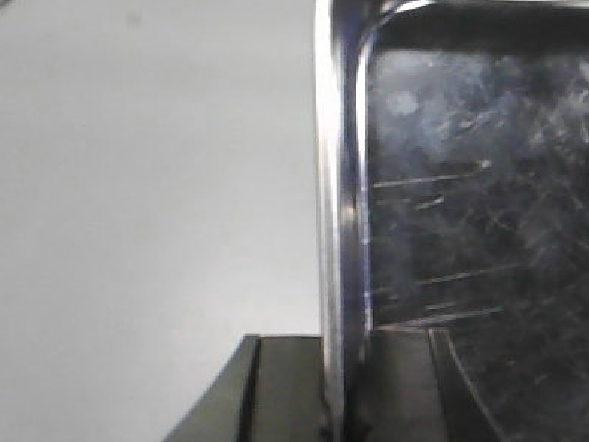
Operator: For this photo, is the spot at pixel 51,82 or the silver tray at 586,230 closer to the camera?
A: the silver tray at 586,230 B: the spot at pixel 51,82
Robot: A
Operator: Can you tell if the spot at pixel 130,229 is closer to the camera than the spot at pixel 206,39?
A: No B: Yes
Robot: B
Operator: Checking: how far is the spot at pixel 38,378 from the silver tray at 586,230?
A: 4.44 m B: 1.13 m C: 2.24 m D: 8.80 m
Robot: B
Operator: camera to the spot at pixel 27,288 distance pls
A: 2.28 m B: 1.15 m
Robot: B
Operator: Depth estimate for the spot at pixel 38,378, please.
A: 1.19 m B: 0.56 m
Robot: A
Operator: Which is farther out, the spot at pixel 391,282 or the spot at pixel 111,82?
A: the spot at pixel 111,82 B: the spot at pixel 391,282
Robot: A
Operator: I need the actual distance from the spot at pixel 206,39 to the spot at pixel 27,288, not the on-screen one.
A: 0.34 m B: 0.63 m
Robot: B
